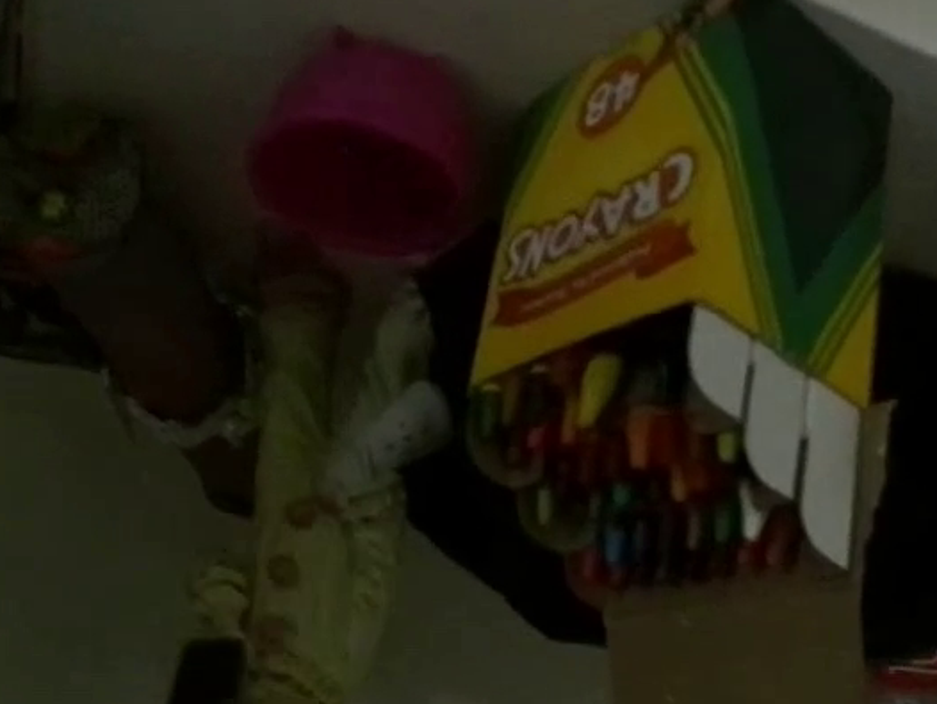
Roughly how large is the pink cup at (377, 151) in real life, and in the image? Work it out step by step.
True size: about 5.4 cm
Edges: (268, 117), (473, 182)
Size in the image = sqrt((473 - 268)^2 + (182 - 117)^2) = 215 px
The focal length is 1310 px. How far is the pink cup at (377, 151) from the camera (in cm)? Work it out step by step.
Distance from the camera = focal length * true size / size in the image = 1310 * 5.4 / 215 = 32.9 cm
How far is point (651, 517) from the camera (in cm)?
30.1
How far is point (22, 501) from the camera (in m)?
0.597
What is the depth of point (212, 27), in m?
0.338
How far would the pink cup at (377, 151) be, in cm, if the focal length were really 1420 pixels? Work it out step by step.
Distance from the camera = focal length * true size / size in the image = 1420 * 5.4 / 215 = 35.7 cm
